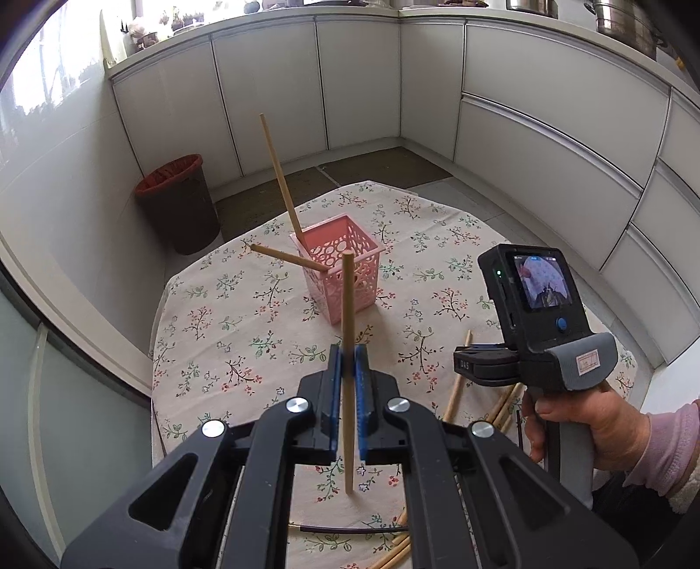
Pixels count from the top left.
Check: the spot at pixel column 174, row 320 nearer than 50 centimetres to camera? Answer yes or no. yes
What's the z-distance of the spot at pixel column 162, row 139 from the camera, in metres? 0.719 metres
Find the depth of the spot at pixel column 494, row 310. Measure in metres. 0.333 metres
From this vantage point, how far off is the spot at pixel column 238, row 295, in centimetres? 37.2 centimetres
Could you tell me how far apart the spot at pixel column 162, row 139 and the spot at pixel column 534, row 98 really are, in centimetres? 128.6 centimetres
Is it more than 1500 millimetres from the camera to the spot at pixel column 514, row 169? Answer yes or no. no
